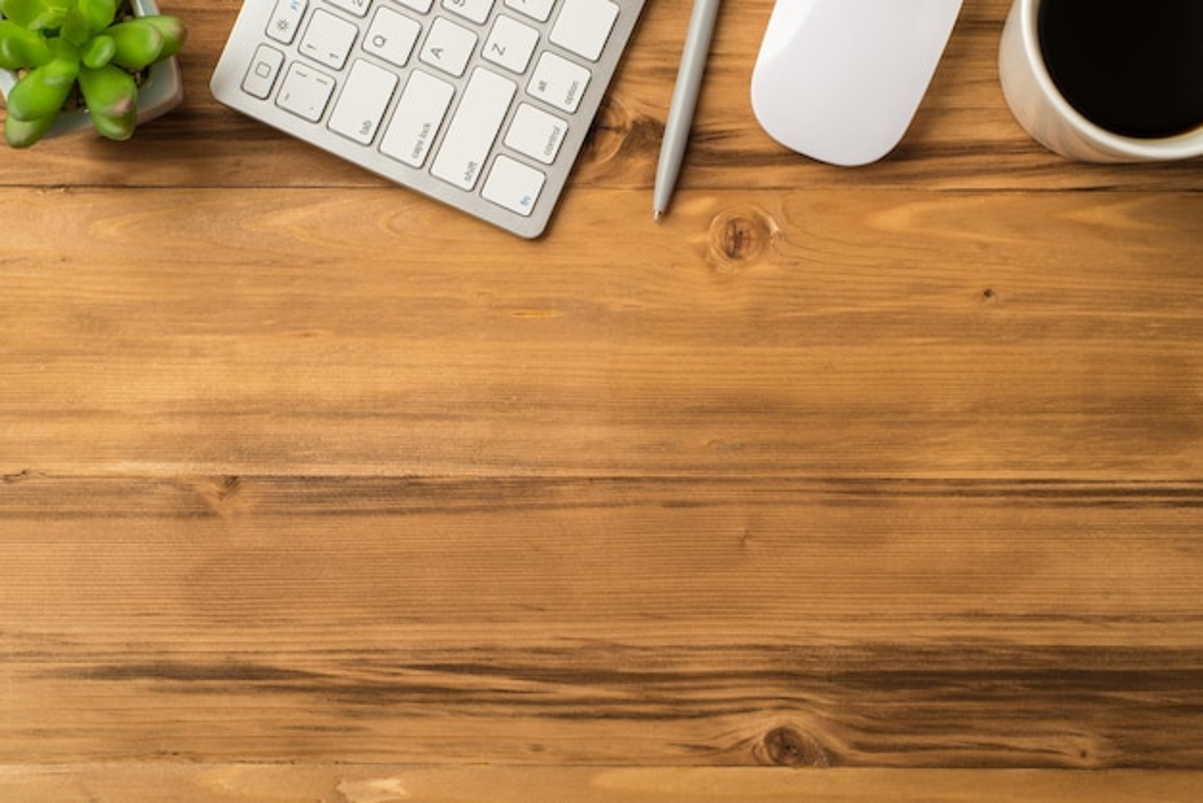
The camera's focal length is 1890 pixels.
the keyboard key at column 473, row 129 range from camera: 62 cm
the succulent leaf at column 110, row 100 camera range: 57 cm
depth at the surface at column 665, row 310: 62 cm
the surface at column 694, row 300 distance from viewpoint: 62 cm
